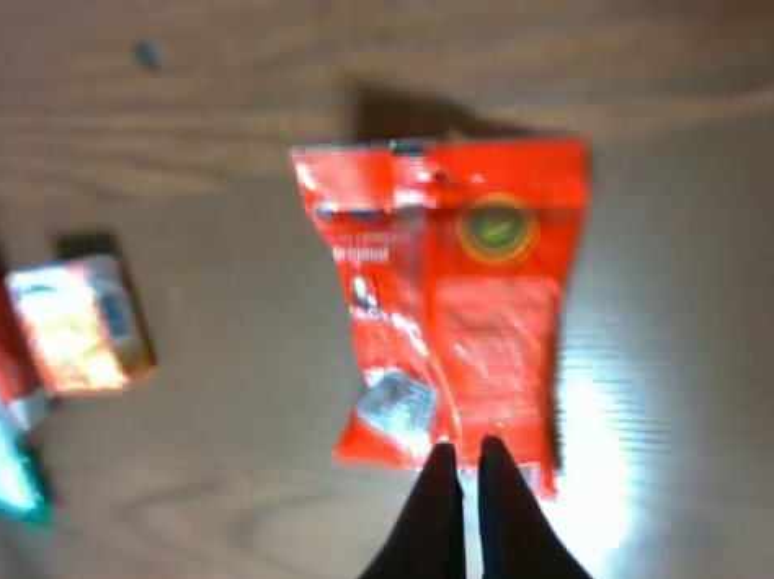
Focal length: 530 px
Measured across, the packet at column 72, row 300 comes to 6.0 cm.
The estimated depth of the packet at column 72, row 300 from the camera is 28.2 cm.
